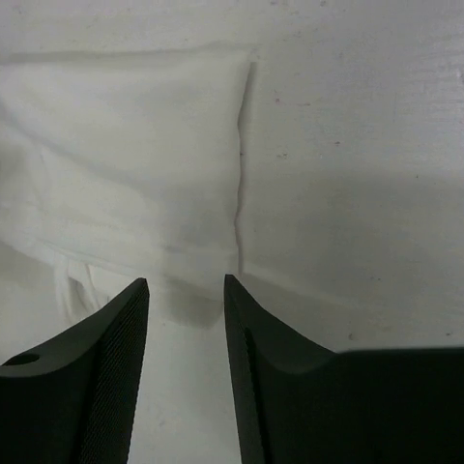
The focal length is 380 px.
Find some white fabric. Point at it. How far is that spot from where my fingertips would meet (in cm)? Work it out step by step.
Where the fingertips would meet: at (185, 284), depth ≈ 14.9 cm
White fabric: at (115, 178), depth ≈ 18.9 cm
Forward = object depth - fingertip depth = 18.9 - 14.9 = 4.0 cm
Right of the fingertips ≈ -3.6 cm
Down from the fingertips ≈ -4.8 cm
Distance = √(forward² + right² + down²) = √(4.0² + (-3.6)² + (-4.8)²) = 7.2 cm
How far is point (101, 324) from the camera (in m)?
0.097
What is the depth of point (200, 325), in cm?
17.7
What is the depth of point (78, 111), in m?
0.197
